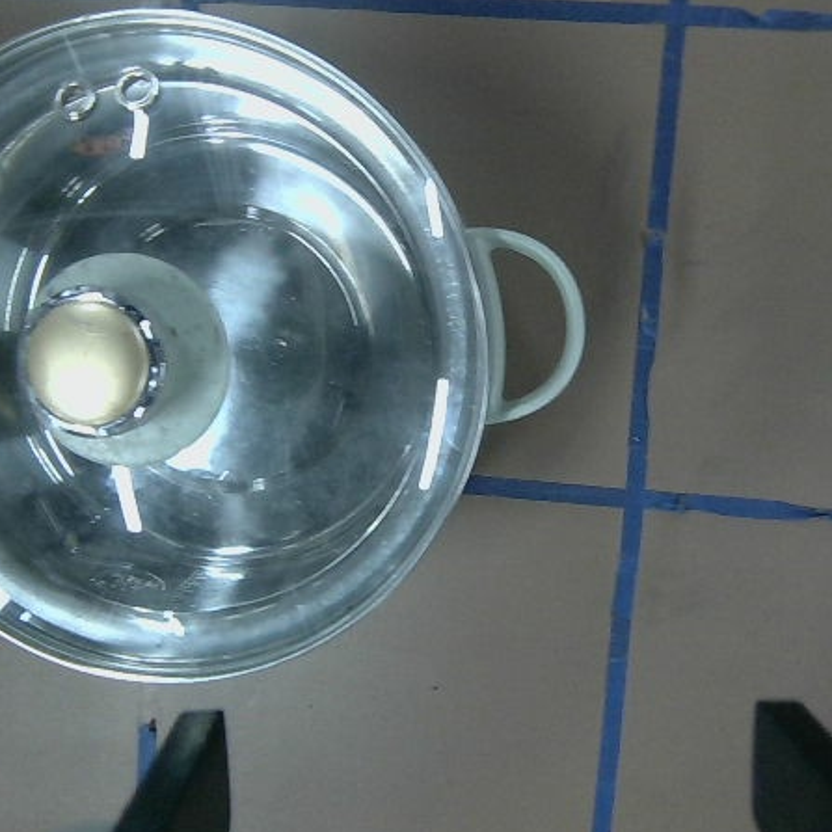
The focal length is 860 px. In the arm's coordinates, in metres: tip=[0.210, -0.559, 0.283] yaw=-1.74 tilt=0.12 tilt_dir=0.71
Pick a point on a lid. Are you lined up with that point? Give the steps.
Lid: pixel (162, 373)
Going straight down, the gripper lands at: (497, 514)
Offset right in the picture ≈ -0.096 m
Offset up in the picture ≈ 0.070 m
Picture right, in the arm's axes = (cos(yaw), sin(yaw)) = (cos(-1.74), sin(-1.74)) = (-0.168, -0.986)
Picture up, in the arm's axes = (-sin(yaw), cos(yaw)) = (0.986, -0.168)
Move = offset right × picture right + offset up × picture up = -0.096 × (-0.168, -0.986) + 0.070 × (0.986, -0.168) = (0.085, 0.083) m
Goal = tip + move = (0.210, -0.559) + (0.085, 0.083) = (0.295, -0.476) m
Distance to move = √(0.085² + 0.083²) = 0.119 m
Lined up (within 0.02 m)? 0.119 ≥ 0.02, so no
